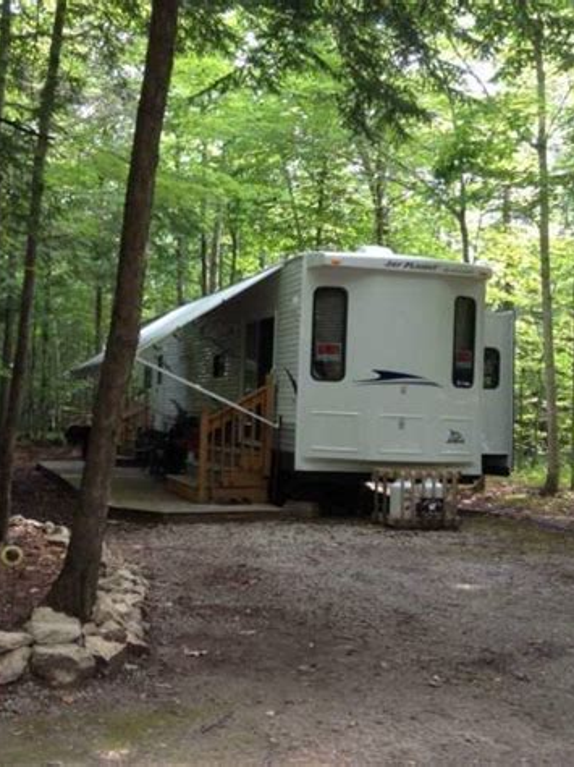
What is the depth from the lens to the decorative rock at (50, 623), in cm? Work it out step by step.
Edges: (25, 625), (81, 625)
True size across the line of sight ≈ 28.8 cm
Size in the image = 81 - 25 = 56 px
Focal length ≈ 890 px
Distance from the camera = focal length * true size / size in the image = 890 * 28.8 / 56 = 457.7 cm
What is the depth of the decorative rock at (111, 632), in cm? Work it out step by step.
Edges: (97, 626), (125, 633)
True size across the line of sight ≈ 15.7 cm
Size in the image = sqrt((125 - 97)^2 + (633 - 626)^2) = 29 px
Distance from the camera = focal length * true size / size in the image = 890 * 15.7 / 29 = 481.8 cm
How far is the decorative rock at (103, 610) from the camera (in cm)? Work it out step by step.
Edges: (100, 591), (100, 624)
True size across the line of sight ≈ 18.5 cm
Size in the image = 624 - 591 = 33 px
Distance from the camera = focal length * true size / size in the image = 890 * 18.5 / 33 = 498.9 cm
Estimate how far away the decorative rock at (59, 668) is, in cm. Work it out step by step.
Edges: (29, 667), (96, 664)
True size across the line of sight ≈ 31.9 cm
Size in the image = sqrt((96 - 29)^2 + (667 - 664)^2) = 67 px
Distance from the camera = focal length * true size / size in the image = 890 * 31.9 / 67 = 423.7 cm
